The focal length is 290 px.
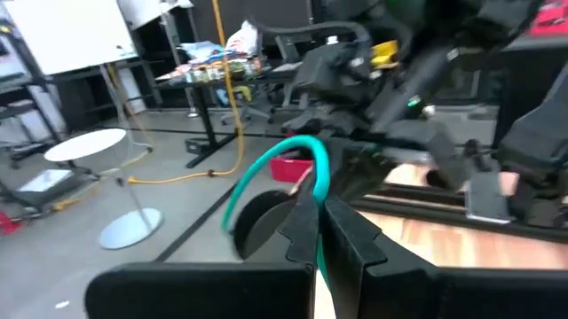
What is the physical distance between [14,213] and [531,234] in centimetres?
327.8

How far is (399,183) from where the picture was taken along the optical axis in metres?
0.571

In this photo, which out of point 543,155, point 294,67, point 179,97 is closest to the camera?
point 543,155

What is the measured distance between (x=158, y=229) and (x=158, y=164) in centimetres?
114.9

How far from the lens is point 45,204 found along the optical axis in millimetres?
2449

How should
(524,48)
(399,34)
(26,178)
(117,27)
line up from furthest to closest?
(117,27) → (26,178) → (524,48) → (399,34)

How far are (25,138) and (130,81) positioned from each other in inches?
60.81

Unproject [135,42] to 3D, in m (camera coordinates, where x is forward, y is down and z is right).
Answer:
(3.942, -1.668, -2.094)

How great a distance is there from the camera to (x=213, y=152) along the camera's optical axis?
2.942 m

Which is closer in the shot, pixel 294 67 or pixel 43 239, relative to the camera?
pixel 294 67

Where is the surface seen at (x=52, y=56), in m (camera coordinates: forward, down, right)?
(3.455, -1.293, -2.844)

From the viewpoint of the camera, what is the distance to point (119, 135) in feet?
5.570

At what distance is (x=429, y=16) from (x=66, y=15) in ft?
14.826

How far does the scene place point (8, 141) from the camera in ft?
11.476

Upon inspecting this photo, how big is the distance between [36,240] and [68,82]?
2.485 meters

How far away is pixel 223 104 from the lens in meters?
3.726

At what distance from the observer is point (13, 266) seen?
1854 mm

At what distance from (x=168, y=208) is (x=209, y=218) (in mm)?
403

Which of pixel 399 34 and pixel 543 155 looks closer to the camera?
pixel 399 34

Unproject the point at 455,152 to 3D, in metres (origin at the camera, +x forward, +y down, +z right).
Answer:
(0.181, -0.006, 0.107)

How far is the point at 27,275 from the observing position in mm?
1756

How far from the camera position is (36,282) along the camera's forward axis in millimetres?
1685

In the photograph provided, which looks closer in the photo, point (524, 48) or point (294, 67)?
point (524, 48)
